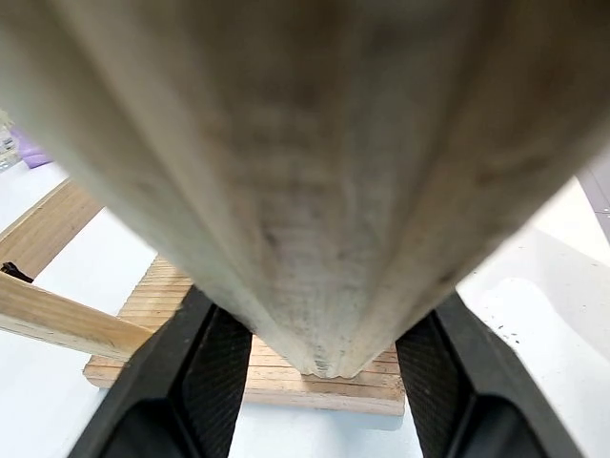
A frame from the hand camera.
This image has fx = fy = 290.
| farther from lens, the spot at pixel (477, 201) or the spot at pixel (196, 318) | The spot at pixel (196, 318) |
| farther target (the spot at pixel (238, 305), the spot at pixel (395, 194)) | The spot at pixel (238, 305) |
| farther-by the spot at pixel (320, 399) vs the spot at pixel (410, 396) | 2.8 inches |
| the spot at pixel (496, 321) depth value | 8.4 inches |
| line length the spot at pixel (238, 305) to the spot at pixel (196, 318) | 0.4 inches |
